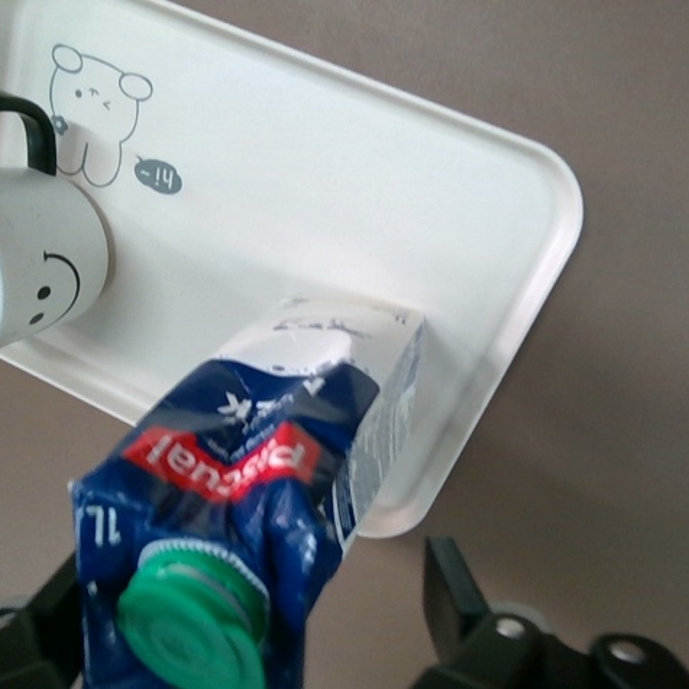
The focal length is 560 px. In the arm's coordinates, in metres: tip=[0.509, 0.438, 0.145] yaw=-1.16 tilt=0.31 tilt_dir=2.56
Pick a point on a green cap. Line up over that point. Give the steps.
Green cap: at (191, 608)
Going straight down, the gripper lands at: (362, 385)
Offset right in the image ≈ 0.001 m
Offset up in the image ≈ 0.024 m, ignoring height (the point only appears below the landing spot because of the viewpoint)
Image right, in the arm's axes = (cos(yaw), sin(yaw)) = (cos(-1.16), sin(-1.16)) = (0.399, -0.917)
Image up, in the arm's axes = (-sin(yaw), cos(yaw)) = (0.917, 0.399)
Move = offset right × image right + offset up × image up = 0.001 × (0.399, -0.917) + 0.024 × (0.917, 0.399) = (0.022, 0.009) m
New position = tip + move = (0.509, 0.438) + (0.022, 0.009) = (0.531, 0.447) m
Length of the move = √(0.022² + 0.009²) = 0.024 m
Already lined up (within 0.02 m)? 0.024 ≥ 0.02, so no
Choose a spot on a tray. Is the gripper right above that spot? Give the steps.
Tray: at (256, 174)
Going straight down, the gripper lands at: (362, 385)
Offset right in the image ≈ -0.055 m
Offset up in the image ≈ 0.109 m
Image right, in the arm's axes = (cos(yaw), sin(yaw)) = (cos(-1.16), sin(-1.16)) = (0.399, -0.917)
Image up, in the arm's axes = (-sin(yaw), cos(yaw)) = (0.917, 0.399)
Move = offset right × image right + offset up × image up = -0.055 × (0.399, -0.917) + 0.109 × (0.917, 0.399) = (0.078, 0.094) m
New position = tip + move = (0.509, 0.438) + (0.078, 0.094) = (0.587, 0.532) m
Length of the move = √(0.078² + 0.094²) = 0.122 m
Lined up (within 0.02 m)? 0.122 ≥ 0.02, so no
